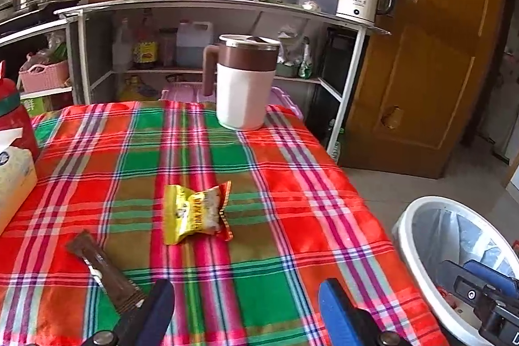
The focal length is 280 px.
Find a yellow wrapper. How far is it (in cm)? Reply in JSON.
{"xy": [188, 211], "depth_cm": 22.3}
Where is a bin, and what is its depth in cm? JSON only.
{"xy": [436, 229], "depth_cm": 34.3}
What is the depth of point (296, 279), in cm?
21.4
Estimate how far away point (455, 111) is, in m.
1.100
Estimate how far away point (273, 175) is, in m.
0.314
